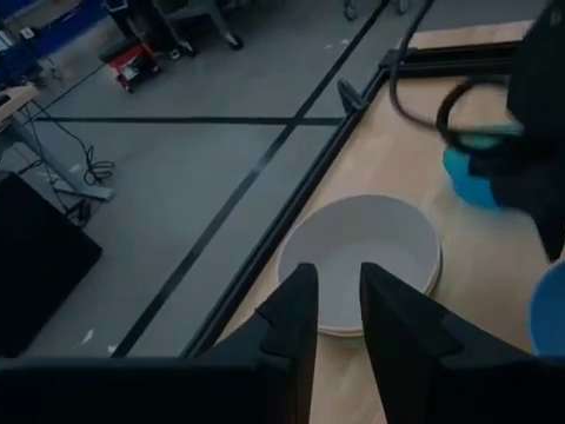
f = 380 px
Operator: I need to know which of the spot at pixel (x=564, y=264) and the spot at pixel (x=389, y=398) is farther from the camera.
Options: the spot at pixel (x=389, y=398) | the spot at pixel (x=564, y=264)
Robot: the spot at pixel (x=564, y=264)
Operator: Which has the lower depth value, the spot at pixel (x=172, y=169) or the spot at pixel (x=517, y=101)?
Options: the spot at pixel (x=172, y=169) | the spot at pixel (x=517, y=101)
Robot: the spot at pixel (x=517, y=101)
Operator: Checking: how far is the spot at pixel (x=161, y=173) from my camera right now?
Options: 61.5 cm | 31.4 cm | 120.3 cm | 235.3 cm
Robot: 235.3 cm
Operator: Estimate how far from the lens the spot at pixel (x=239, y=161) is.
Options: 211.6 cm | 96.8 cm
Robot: 211.6 cm
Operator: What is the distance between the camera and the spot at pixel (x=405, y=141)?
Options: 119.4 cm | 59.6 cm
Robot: 59.6 cm
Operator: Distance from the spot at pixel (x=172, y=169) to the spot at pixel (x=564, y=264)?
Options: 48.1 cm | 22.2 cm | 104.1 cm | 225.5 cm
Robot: 225.5 cm
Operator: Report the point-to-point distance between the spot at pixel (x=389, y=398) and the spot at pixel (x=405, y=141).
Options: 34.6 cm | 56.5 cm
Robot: 56.5 cm
